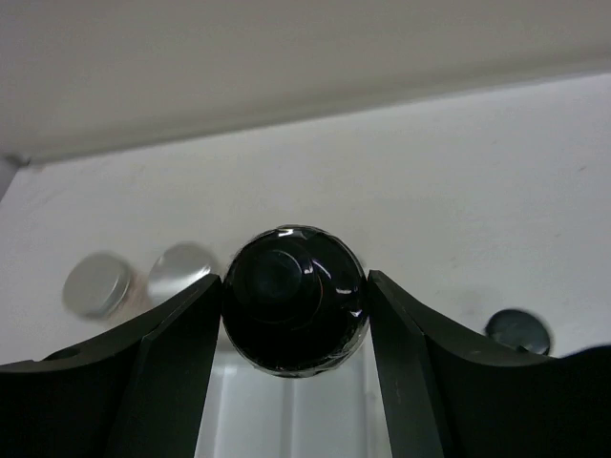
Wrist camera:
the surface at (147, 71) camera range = 52.6 cm
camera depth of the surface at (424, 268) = 40.6 cm
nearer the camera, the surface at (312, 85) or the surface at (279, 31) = The surface at (279, 31)
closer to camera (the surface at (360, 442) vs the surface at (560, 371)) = The surface at (560, 371)
